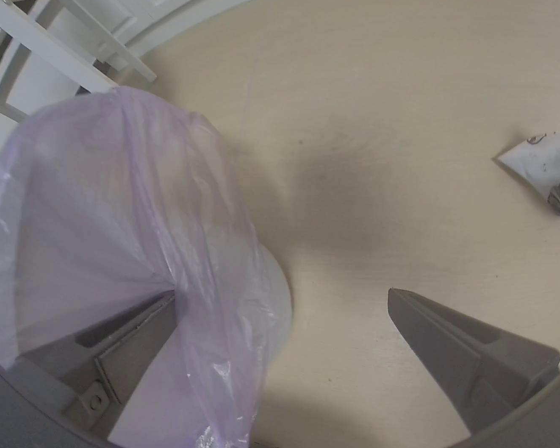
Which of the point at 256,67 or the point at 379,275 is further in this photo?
the point at 256,67

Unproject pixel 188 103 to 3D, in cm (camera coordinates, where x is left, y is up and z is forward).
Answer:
(20.4, 25.6, 41.2)

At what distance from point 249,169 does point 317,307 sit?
0.206m

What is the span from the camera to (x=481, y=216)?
18.6 centimetres

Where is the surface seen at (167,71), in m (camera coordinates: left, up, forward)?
(0.335, 0.427, 0.497)

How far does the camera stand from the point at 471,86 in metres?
0.199

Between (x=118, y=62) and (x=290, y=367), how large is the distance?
116.6 cm

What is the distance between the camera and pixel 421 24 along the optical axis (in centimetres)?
23.4

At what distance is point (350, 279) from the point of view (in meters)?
0.235

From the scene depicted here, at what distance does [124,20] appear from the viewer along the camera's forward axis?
448 mm

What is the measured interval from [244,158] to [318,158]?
11.6 cm

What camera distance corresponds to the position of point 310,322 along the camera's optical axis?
0.801 feet

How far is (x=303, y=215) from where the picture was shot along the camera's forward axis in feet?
0.881

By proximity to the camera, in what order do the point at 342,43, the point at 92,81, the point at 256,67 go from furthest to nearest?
the point at 256,67 → the point at 342,43 → the point at 92,81

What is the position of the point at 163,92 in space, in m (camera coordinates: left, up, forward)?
(0.314, 0.337, 0.473)

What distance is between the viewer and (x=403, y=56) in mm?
244

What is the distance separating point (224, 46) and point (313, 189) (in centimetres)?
44.6

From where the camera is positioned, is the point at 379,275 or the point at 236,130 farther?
the point at 236,130

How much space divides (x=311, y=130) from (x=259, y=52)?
24.5 centimetres

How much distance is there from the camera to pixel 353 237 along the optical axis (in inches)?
9.48

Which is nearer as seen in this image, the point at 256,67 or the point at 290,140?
the point at 290,140

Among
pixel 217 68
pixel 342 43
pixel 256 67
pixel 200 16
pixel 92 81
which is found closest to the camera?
pixel 92 81

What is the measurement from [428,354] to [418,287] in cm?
16.7
